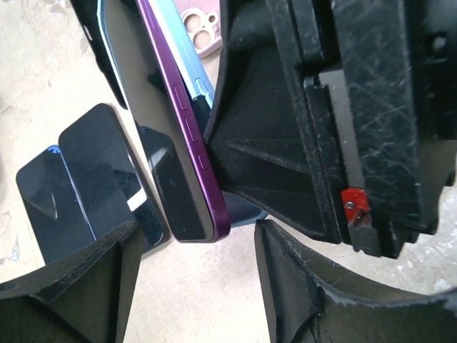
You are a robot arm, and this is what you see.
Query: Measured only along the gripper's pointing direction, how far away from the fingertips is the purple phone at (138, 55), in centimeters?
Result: About 5.6 centimeters along the axis.
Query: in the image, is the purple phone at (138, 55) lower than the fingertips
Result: No.
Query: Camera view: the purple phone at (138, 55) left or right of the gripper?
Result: From what I can see, left.
